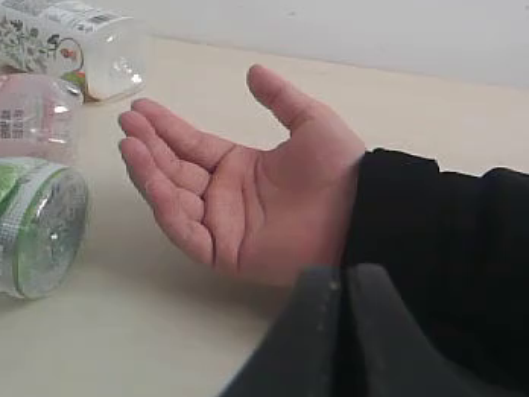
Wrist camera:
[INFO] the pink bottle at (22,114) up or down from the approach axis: down
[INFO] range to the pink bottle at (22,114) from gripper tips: 38.6 cm
